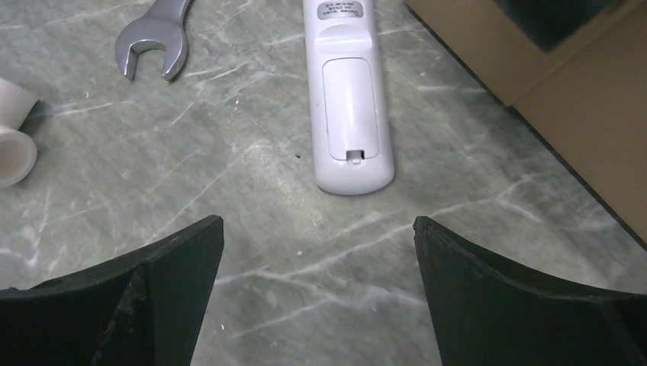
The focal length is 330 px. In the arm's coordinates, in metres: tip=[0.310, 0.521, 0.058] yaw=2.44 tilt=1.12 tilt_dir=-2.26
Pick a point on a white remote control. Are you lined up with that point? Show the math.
White remote control: pixel (351, 135)
Spot straight below the gripper: (321, 232)
Error right in the image ≈ 0.018 m
Error up in the image ≈ 0.050 m
Image right, in the arm's axes = (cos(yaw), sin(yaw)) = (cos(2.44), sin(2.44)) = (-0.764, 0.645)
Image up, in the arm's axes = (-sin(yaw), cos(yaw)) = (-0.645, -0.764)
Move = error right * image right + error up * image up = 0.018 * (-0.764, 0.645) + 0.050 * (-0.645, -0.764) = (-0.046, -0.027) m
Goal = tip + move = (0.310, 0.521) + (-0.046, -0.027) = (0.264, 0.494) m
Length of the move = sqrt((-0.046)^2 + (-0.027)^2) = 0.053 m
Lined up (within 0.02 m)? 0.053 >= 0.02, so no
